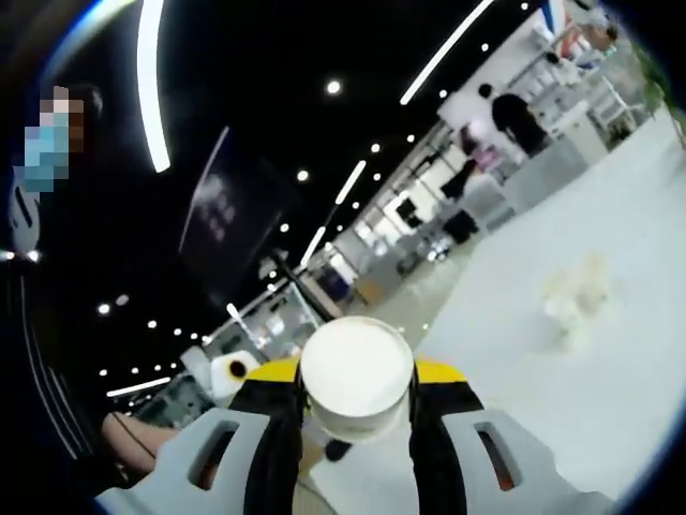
**Question:** Point (392, 310) is less than 7 meters from camera, true? Return a boolean.
**Answer:** true

**Question:** The white paper cup at (357, 378) is less than 0.2 meters from camera, true? Return a boolean.
**Answer:** true

**Question:** Point (411, 292) is less than 11 meters from camera, true? Return a boolean.
**Answer:** true

**Question:** Point (392, 362) is less than 0.064 meters from camera, true? Return a boolean.
**Answer:** false

**Question:** Point (520, 158) is less than 4.4 meters from camera, true? Return a boolean.
**Answer:** true

